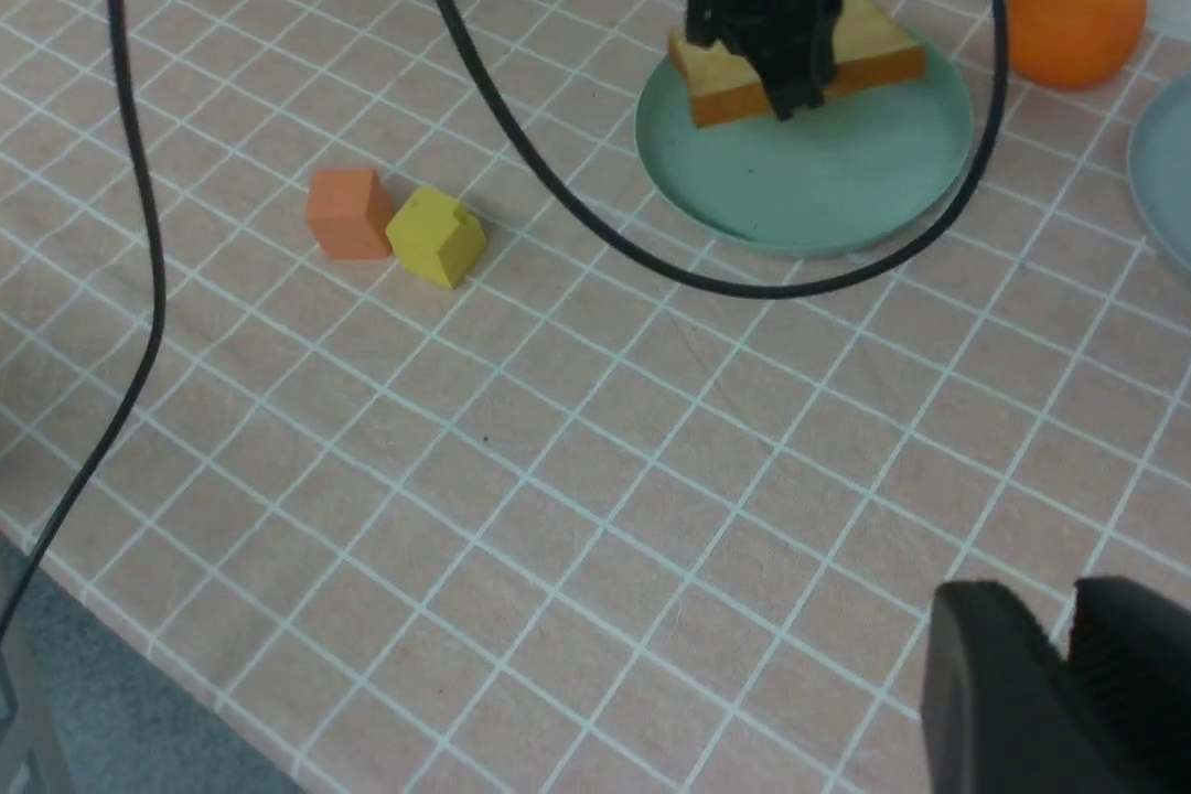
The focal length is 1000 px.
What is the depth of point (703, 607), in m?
0.449
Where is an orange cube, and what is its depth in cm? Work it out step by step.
Pixel: (349, 213)
Opposite edges: (350, 169), (350, 259)
Span in pixels = 259 - 169 = 90 px
Real span ≈ 4.9 cm
Distance = focal length · real span / span in pixels = 1000 · 4.9 / 90 = 54.4 cm
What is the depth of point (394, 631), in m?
0.457
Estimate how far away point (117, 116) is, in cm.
63.6
